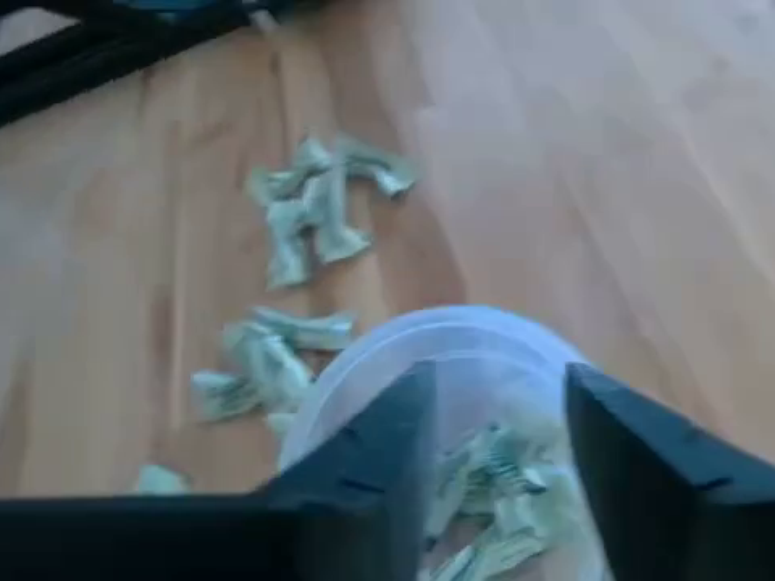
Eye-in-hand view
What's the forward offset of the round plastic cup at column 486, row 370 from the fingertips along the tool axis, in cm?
approximately 6.9 centimeters

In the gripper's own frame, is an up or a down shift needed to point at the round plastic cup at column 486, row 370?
down

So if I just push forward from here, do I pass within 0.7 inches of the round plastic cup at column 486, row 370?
no

